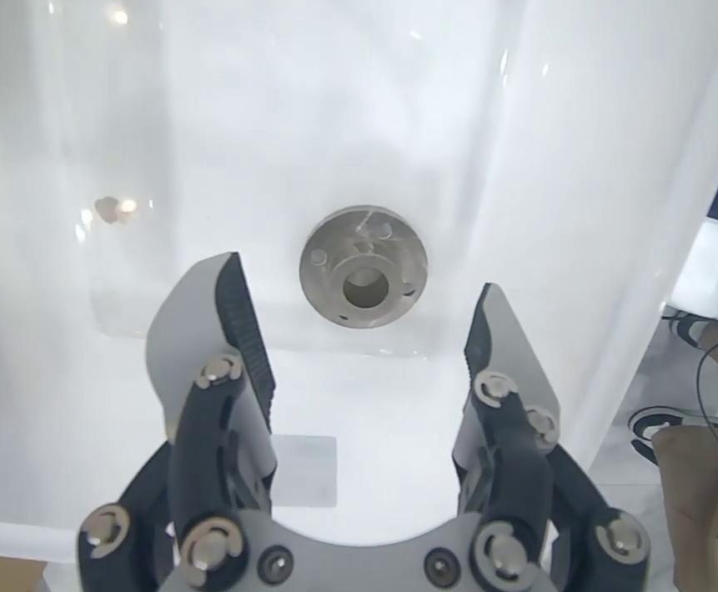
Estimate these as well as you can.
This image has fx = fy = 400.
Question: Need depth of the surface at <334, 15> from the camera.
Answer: about 13.1 cm

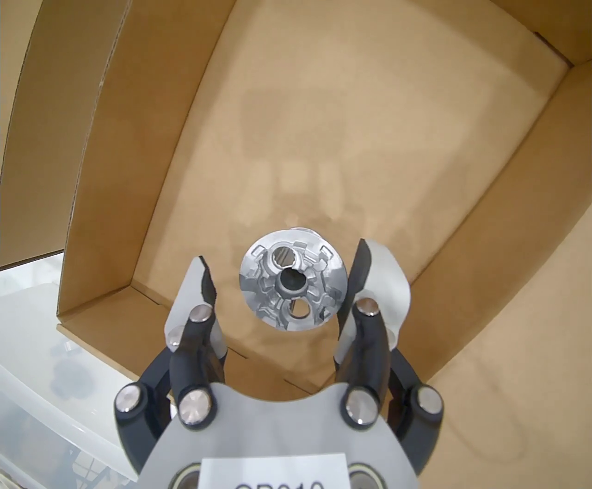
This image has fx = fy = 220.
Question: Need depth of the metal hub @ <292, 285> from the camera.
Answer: about 11.7 cm

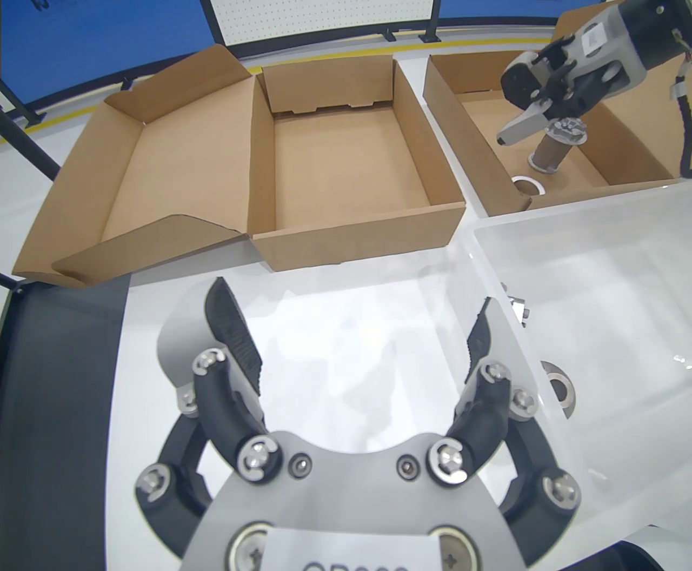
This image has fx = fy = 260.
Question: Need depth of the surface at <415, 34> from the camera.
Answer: about 60.2 cm

